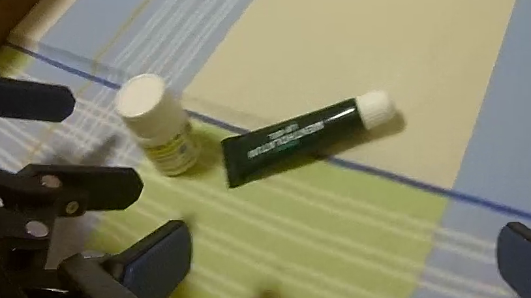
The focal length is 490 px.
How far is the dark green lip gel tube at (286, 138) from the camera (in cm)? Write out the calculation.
Real span: about 8.1 cm
Edge pixels: (225, 165), (388, 95)
Span in pixels = sqrt((388 - 225)^2 + (165 - 95)^2) = 177 px
Distance = focal length * real span / span in pixels = 490 * 8.1 / 177 = 22.4 cm
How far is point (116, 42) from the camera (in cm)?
28.5
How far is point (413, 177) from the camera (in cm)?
20.8
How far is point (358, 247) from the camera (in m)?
0.192
